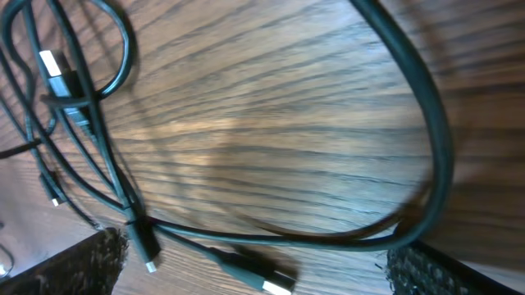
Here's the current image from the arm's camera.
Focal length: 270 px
1. Along the approach direction, how far is the plug @ [252, 270] past the fingertips?
2.5 cm
2. What's the planar correction from the current tool axis to the plug @ [252, 270]?
left: 0.4 cm, then down: 4.3 cm
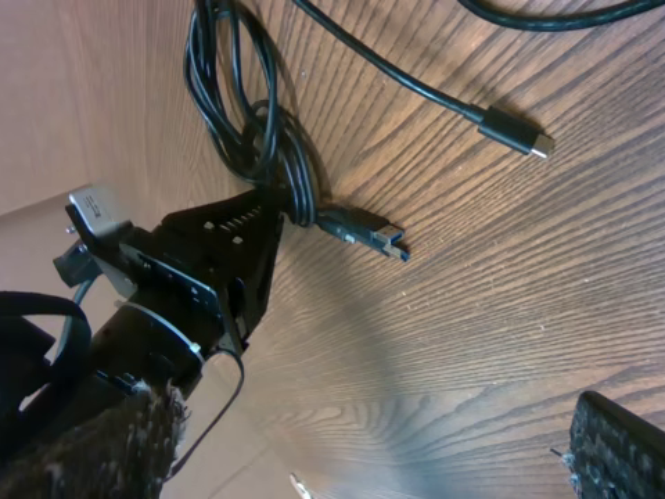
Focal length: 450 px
3. Along the approach direction, how far is the plug @ [349, 223] past the fingertips?
19.8 cm
